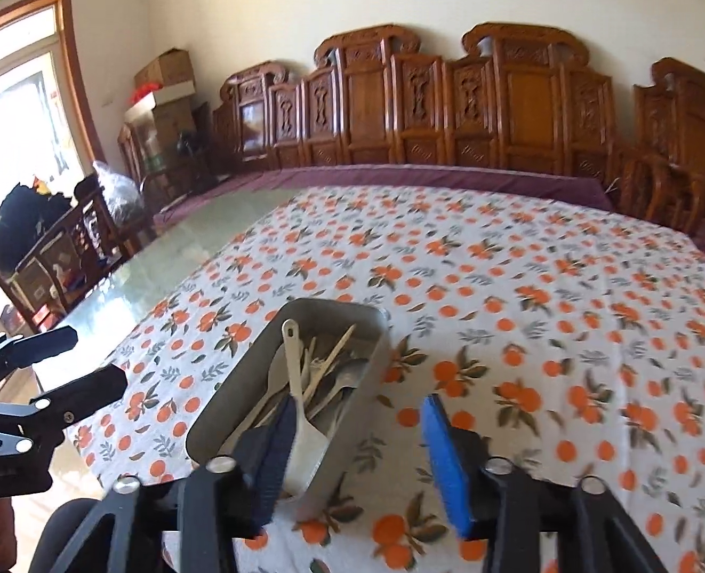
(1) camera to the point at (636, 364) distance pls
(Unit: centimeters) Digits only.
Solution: 25.3
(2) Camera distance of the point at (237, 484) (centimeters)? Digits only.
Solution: 6.9
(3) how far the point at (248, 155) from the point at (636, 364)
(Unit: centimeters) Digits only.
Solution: 195.9
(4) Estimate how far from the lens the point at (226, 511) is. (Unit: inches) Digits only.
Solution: 2.3
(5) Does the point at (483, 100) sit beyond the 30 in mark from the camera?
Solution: yes
